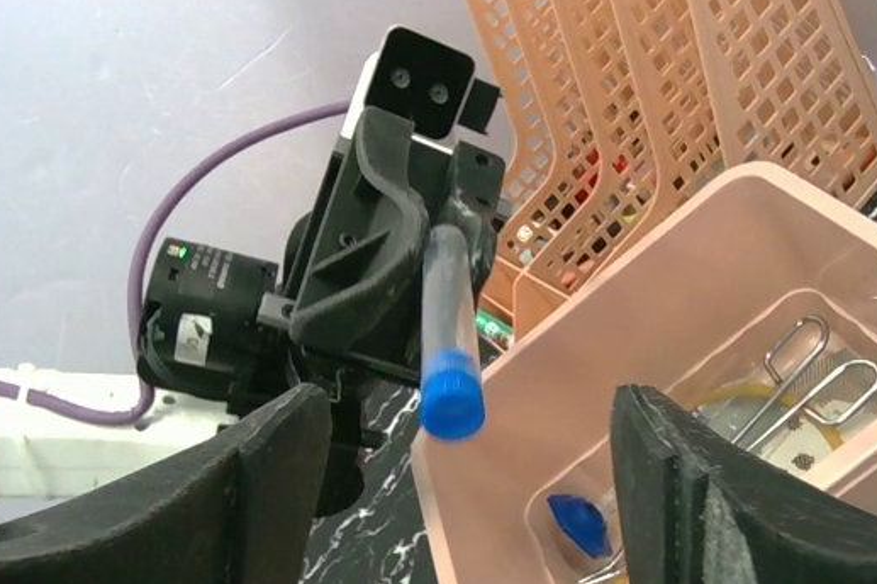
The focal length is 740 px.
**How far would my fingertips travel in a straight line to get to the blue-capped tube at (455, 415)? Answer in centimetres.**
0.8 centimetres

